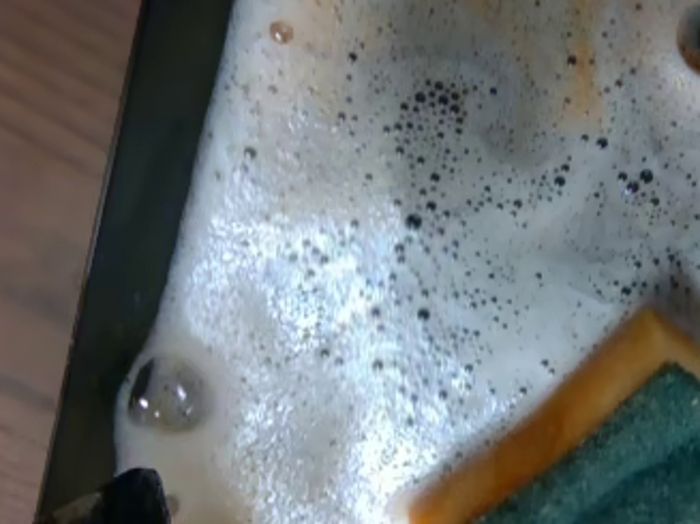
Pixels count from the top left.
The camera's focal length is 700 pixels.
pixel <292, 495> rearward offset from pixel <148, 114>: 52 millimeters
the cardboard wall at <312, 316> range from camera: no cardboard wall in view
pixel <360, 108> camera range: 171 millimeters
